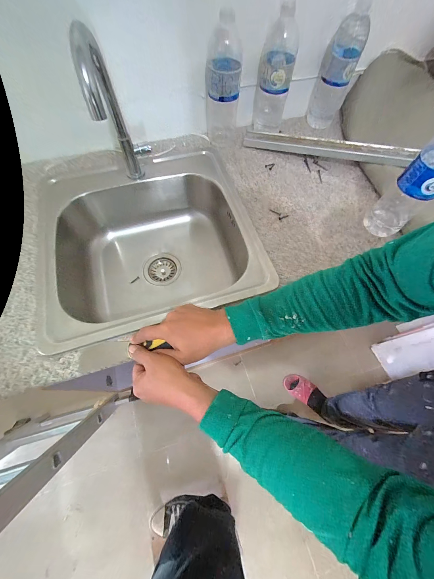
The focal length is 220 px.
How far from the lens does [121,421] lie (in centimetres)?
123.9

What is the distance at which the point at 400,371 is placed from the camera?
1.14 meters

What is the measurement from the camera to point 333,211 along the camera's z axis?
55.8 cm

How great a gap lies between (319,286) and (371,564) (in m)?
0.28

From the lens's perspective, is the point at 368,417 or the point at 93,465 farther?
the point at 93,465

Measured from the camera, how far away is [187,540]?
0.52 metres

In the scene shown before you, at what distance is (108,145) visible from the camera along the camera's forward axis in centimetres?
62.0

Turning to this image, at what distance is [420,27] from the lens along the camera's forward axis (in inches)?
25.05

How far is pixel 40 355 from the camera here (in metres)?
0.39

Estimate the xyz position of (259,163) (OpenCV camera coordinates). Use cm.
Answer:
(12.2, -36.0, 63.5)

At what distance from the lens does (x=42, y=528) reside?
3.465 ft

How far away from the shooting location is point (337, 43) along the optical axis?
54.5cm

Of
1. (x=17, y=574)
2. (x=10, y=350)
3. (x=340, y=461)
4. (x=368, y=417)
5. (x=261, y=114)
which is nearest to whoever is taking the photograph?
(x=340, y=461)

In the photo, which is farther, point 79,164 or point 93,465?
point 93,465

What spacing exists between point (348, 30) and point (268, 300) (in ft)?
2.20

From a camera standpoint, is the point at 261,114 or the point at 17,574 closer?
the point at 261,114

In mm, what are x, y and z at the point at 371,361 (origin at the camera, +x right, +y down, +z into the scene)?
(871, 407, 1250)

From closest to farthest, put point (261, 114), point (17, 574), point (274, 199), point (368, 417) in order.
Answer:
point (274, 199) → point (261, 114) → point (368, 417) → point (17, 574)

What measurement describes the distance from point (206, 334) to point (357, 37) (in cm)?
76.7

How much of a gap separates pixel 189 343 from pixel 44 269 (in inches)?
14.35

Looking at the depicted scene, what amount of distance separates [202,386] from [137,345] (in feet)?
0.45

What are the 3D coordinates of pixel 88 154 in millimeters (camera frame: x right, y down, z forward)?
(-362, -378, 624)

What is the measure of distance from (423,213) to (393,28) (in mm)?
489
